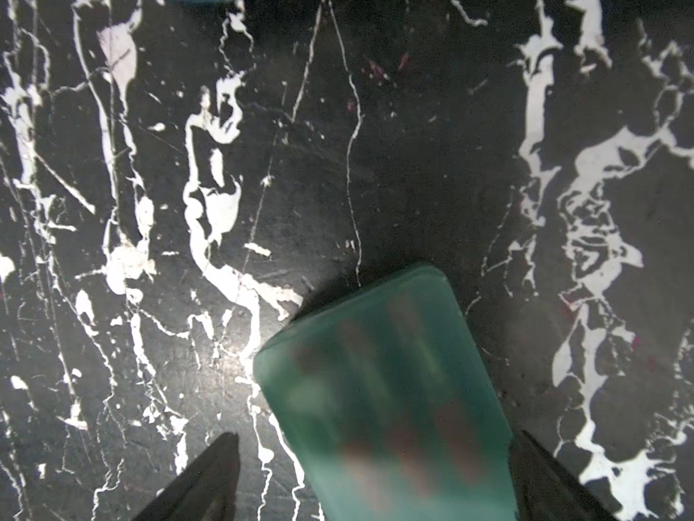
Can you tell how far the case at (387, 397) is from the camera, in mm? Maybe 98 millimetres.
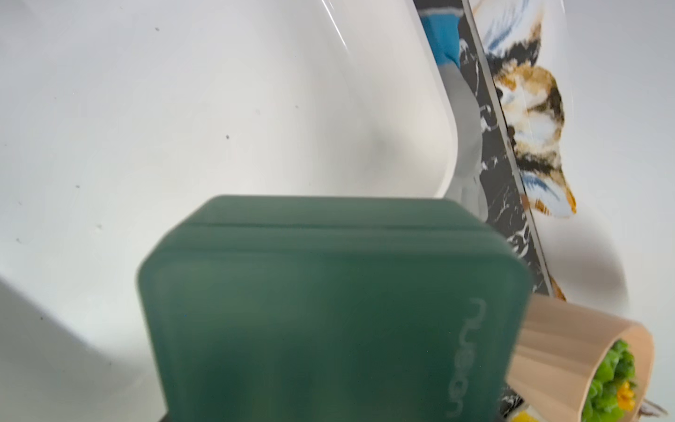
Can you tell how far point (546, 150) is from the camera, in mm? Maybe 378 millimetres.
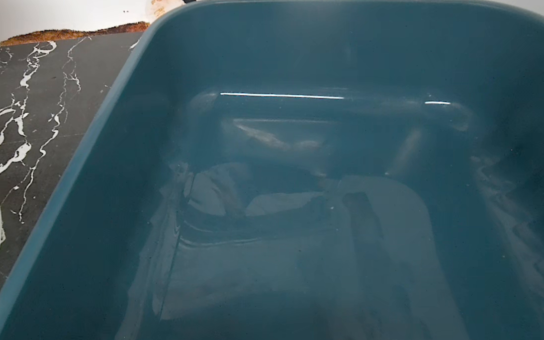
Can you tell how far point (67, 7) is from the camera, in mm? Maybe 382 millimetres.
